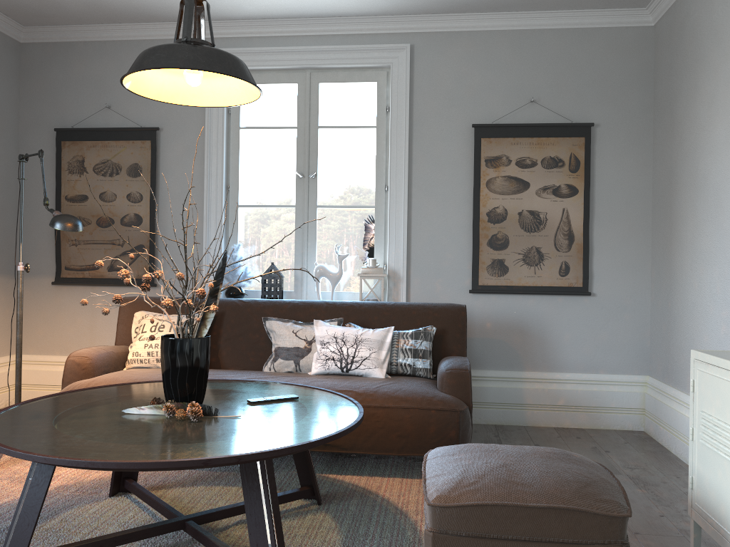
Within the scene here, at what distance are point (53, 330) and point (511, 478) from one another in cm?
392

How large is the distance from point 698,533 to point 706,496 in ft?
0.64

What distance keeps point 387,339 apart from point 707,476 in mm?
1767

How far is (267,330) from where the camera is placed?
11.9 ft

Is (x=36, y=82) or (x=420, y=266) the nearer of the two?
(x=420, y=266)

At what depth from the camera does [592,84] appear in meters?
4.19

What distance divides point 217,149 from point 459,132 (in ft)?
5.57

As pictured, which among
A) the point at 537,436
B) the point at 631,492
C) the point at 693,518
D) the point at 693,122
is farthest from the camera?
the point at 537,436

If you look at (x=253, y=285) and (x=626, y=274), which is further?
(x=253, y=285)

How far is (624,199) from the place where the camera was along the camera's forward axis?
4167 millimetres

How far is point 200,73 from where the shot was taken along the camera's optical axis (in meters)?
2.31

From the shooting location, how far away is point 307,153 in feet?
14.6

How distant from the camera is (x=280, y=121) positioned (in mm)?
4477

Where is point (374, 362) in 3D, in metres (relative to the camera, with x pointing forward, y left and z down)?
(3.39, -0.05, 0.50)

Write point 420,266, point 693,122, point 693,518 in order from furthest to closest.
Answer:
1. point 420,266
2. point 693,122
3. point 693,518

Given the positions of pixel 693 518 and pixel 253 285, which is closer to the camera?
pixel 693 518

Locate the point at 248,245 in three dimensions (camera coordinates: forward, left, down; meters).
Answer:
(4.50, 0.83, -0.17)

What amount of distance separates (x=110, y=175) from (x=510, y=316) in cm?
298

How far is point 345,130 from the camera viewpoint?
14.5 ft

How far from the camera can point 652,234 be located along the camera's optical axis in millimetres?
4123

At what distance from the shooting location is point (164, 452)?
5.83 ft

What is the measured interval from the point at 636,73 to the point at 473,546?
354 cm

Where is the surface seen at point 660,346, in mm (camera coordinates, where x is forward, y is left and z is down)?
(3947, -1845, 482)
